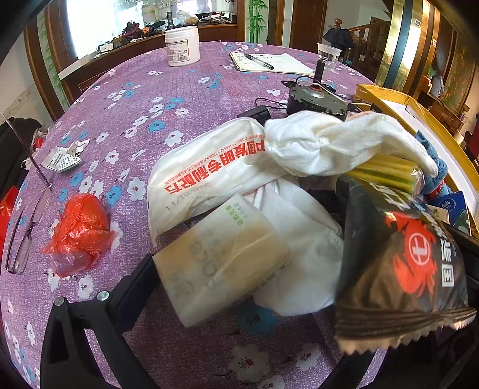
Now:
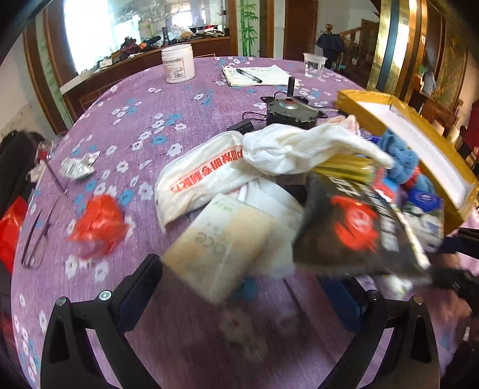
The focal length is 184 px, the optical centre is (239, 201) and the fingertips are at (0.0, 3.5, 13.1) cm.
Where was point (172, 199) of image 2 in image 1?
[168, 201]
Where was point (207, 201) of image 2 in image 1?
[214, 206]
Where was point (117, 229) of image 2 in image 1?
[100, 238]
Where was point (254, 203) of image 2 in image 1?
[272, 211]
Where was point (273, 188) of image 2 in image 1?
[296, 193]
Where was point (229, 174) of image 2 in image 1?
[243, 172]
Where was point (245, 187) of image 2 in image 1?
[262, 190]
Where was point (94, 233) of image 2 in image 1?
[72, 244]
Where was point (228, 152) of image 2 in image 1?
[244, 143]
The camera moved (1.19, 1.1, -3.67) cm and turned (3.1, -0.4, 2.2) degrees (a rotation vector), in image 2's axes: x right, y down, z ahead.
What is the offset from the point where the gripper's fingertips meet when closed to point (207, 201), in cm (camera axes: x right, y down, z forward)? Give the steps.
Match in image 1: (214, 206)
Lens distortion: small
Corrected for the turn = (214, 206) rotated by (-3.1, 0.4, -2.2) degrees = (216, 217)
Parallax in y = 217 - 201 = 16 px
Pixels from centre = 217 - 201 = 16 px
Depth = (focal length · move down - pixels from centre · move ahead) / parallax = (184 · 1.1 - 16 · (-3.67)) / 16 = (202.4 - (-58.72)) / 16 = 261.12 / 16 = 16.3 cm
Right of the camera = (x - centre x) · depth / focal length = (207 - 239) · 16.3 / 184 = -2.8 cm
Down from the camera = (y - centre y) · depth / focal length = (201 - 201) · 16.3 / 184 = 0.0 cm
Offset = (right, down, depth) - fingertips = (-2.8, 0.0, 16.3) - (0.0, 3.5, 13.1) = (-2.8, -3.5, 3.2) cm
Would closing now pinch that exact spot? no
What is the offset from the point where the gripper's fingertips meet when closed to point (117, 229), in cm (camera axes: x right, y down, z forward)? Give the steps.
Match in image 1: (100, 238)
Lens distortion: too large to triangulate
Estimated depth ≈ 13.6 cm
Right of the camera ≈ -10.8 cm
Down from the camera ≈ 2.5 cm
Offset = (right, down, depth) - fingertips = (-10.8, 2.5, 13.6) - (0.0, 3.5, 13.1) = (-10.8, -1.0, 0.5) cm
Would closing now pinch that exact spot? no
